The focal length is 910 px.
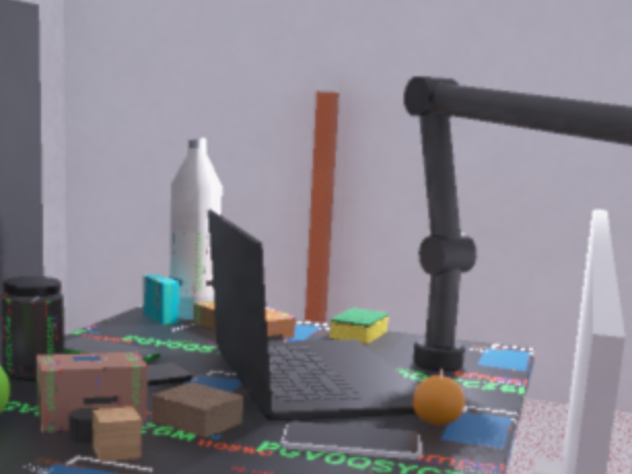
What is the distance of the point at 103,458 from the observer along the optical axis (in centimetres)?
93.3

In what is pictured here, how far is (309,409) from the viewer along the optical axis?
1104mm

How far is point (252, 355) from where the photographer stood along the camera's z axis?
1.135m

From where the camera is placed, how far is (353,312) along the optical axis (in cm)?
156.9

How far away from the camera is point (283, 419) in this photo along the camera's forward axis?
1.092m

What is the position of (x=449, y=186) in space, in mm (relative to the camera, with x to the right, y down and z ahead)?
(196, -72, 1353)

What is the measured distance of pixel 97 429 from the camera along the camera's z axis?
3.092ft

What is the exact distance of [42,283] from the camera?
1.199m

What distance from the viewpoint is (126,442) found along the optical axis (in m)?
0.941
